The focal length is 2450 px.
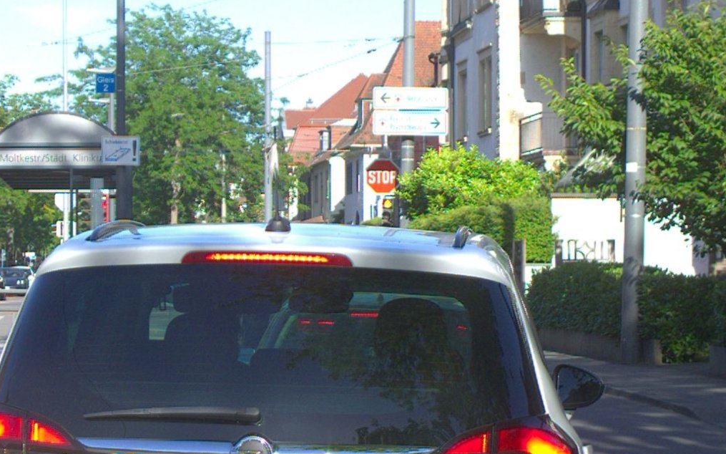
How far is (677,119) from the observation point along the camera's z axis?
35158 mm

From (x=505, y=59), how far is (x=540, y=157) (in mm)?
4272

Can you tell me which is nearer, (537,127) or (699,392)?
(699,392)

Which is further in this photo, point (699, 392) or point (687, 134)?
point (687, 134)

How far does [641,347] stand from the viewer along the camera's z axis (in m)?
36.7

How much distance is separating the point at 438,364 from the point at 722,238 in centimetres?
3194

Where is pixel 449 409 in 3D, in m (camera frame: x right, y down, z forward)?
(0.22, 0.47, 6.35)

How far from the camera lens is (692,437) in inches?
870

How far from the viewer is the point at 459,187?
56.9 m

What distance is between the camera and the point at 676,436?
22.0 meters

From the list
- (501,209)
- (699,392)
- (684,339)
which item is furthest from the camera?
(501,209)

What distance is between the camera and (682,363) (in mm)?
34383

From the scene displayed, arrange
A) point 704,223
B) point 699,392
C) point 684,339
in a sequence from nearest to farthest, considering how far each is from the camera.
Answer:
point 699,392, point 684,339, point 704,223

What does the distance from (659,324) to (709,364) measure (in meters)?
1.23

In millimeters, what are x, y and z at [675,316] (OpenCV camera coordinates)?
(4358, 1238, 34463)

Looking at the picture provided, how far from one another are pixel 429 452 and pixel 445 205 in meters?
53.0

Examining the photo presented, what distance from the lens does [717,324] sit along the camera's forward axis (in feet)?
113

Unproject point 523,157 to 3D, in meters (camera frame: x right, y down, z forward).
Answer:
(3.90, -1.66, 59.96)

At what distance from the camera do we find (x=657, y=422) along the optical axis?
24.0 m

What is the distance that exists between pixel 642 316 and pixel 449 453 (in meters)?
30.1

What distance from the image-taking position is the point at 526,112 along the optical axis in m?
67.3

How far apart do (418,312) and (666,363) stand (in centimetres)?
2843
